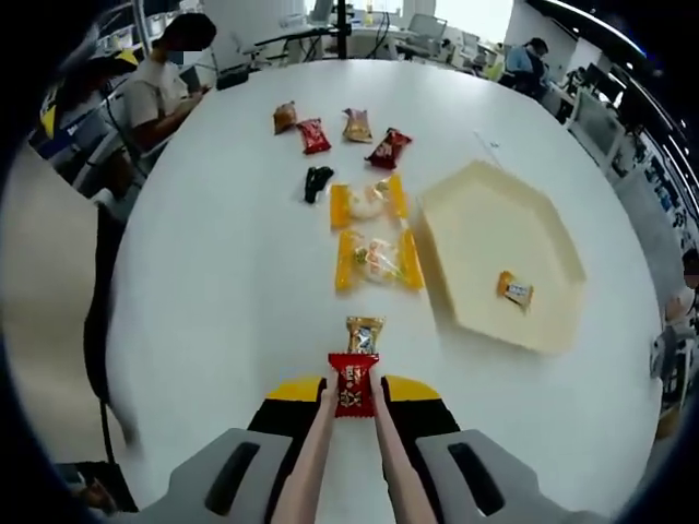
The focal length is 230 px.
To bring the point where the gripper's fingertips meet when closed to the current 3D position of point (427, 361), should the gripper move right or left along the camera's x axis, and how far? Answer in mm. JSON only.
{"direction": "right", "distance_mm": 46}

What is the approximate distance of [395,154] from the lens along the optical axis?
242mm

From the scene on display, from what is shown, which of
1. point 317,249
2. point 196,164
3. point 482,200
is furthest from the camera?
point 196,164

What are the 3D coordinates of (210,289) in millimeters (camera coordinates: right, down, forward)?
(-131, 18, 182)

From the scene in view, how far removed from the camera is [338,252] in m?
0.199

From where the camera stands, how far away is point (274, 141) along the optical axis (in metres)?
0.269

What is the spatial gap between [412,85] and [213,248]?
1.655 ft

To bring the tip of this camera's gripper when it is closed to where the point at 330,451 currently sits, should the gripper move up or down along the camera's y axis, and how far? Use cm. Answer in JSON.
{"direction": "down", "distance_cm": 7.9}

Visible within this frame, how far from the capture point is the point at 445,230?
20.6 cm

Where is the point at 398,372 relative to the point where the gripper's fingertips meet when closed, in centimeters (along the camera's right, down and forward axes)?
(2.2, 2.2, 3.2)

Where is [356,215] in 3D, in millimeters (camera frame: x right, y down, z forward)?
(2, -49, 205)

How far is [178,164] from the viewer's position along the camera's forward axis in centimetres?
26.2

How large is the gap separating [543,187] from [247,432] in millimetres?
438

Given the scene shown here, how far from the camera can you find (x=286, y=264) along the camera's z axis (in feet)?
0.635

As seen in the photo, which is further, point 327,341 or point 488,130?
point 488,130

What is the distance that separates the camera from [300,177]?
0.778ft

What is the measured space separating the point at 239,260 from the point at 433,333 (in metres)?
0.179

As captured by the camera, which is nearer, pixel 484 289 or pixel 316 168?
pixel 484 289

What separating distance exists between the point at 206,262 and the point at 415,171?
246mm

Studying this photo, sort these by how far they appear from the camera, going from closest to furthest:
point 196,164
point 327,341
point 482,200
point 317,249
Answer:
point 327,341, point 317,249, point 482,200, point 196,164

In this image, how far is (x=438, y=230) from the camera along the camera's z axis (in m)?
0.206

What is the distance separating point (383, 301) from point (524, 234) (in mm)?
187

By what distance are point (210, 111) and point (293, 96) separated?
19.5 centimetres

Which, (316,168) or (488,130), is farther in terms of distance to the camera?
(488,130)

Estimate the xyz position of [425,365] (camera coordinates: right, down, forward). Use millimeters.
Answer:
(55, 73, 162)

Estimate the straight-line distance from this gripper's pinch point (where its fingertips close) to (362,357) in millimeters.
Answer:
12

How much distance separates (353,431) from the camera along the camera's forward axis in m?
0.140
